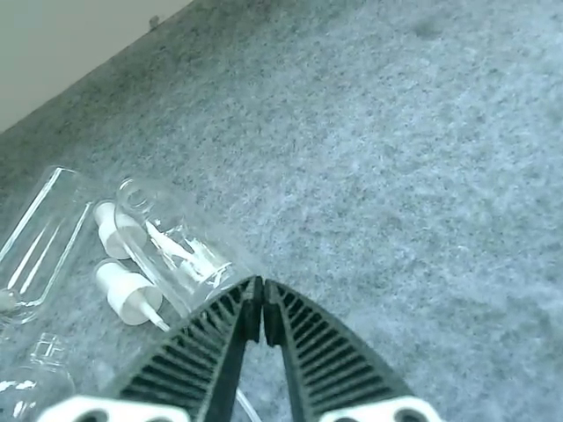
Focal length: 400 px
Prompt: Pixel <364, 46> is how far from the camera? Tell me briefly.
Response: I'd say 25.3 cm.

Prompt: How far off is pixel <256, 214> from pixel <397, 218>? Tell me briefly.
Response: Close to 7.7 cm.

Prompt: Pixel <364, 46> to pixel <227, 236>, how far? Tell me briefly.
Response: 14.9 cm

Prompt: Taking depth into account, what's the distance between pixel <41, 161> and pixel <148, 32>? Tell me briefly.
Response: Looks like 15.6 cm.

